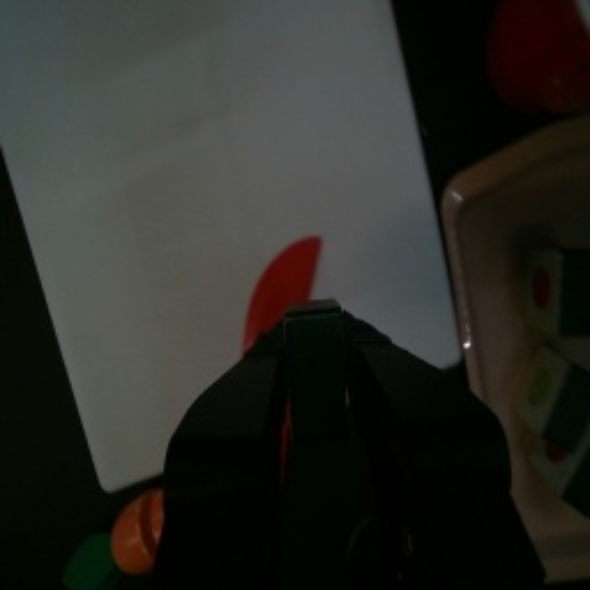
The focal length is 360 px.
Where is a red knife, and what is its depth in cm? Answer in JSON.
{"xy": [282, 289], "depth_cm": 25.1}
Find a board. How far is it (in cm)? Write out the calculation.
Position in the image: (185, 162)
Edges: (33, 250), (425, 165)
Size in the image = sqrt((425 - 33)^2 + (250 - 165)^2) = 401 px
True size: about 28.3 cm
Depth = focal length * true size / size in the image = 360 * 28.3 / 401 = 25.4 cm
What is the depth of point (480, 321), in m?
0.243
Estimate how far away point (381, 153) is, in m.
0.238
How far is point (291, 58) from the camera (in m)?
0.238
